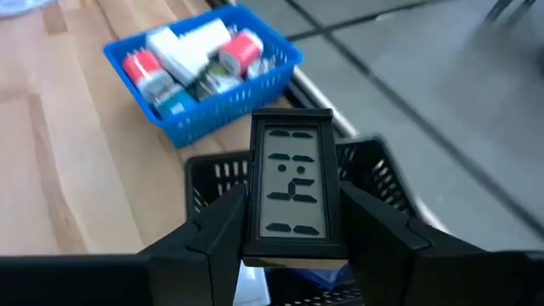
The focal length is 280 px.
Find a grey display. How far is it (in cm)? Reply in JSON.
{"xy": [291, 218], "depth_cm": 9.9}
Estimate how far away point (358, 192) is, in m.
0.094
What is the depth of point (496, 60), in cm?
184.5
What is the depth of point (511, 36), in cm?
201.1
